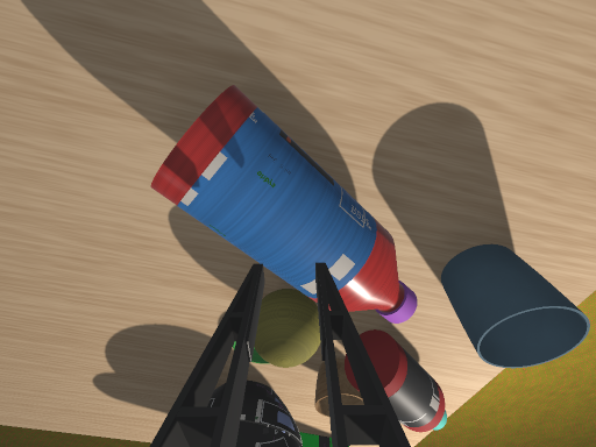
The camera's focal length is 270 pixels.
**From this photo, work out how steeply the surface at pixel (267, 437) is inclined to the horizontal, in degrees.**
55

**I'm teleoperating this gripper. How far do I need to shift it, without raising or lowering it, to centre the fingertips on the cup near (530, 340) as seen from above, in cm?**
17.7

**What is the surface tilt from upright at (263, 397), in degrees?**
36

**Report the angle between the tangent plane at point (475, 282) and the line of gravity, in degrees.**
2

